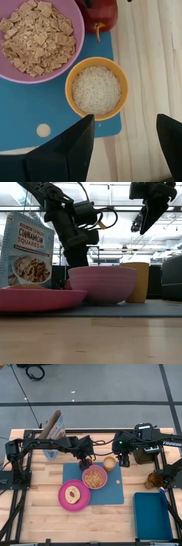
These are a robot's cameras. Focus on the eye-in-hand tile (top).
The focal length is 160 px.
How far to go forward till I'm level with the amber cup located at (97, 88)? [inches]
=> 4.7 in.
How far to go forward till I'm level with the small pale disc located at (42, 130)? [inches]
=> 5.9 in.
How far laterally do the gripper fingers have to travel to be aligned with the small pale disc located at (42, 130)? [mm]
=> Left by 133 mm.
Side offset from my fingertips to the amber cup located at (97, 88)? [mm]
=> Left by 31 mm.
